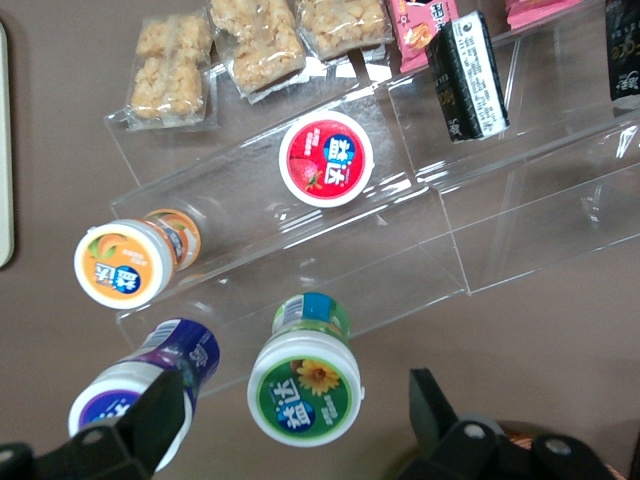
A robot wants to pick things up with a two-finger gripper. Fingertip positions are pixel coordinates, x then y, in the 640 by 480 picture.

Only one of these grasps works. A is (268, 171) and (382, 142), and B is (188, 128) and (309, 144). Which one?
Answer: A

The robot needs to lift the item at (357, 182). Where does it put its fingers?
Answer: [[303, 213], [351, 104]]

